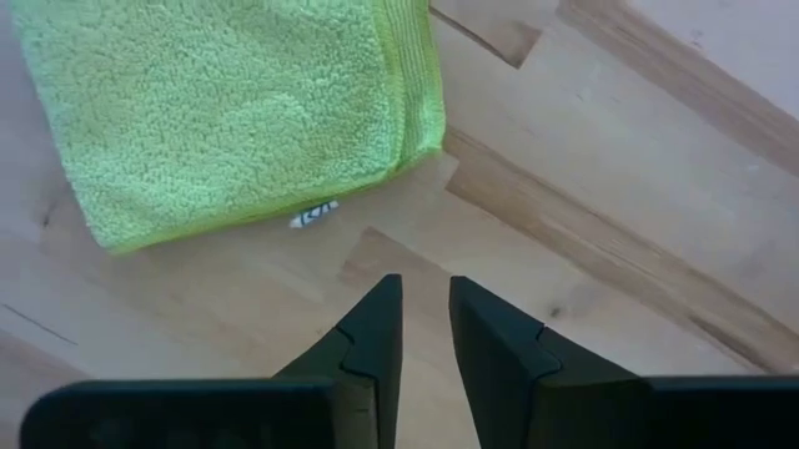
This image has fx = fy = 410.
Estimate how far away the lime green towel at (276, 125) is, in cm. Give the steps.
Physical size ~ 15.9 cm
Endpoints: (51, 125), (443, 125)
Apparent size = 443 - 51 = 392 px
Distance = focal length * physical size / apparent size = 410 * 15.9 / 392 = 16.6 cm
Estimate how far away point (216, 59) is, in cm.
15.9
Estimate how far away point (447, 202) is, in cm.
17.5
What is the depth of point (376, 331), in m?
0.072
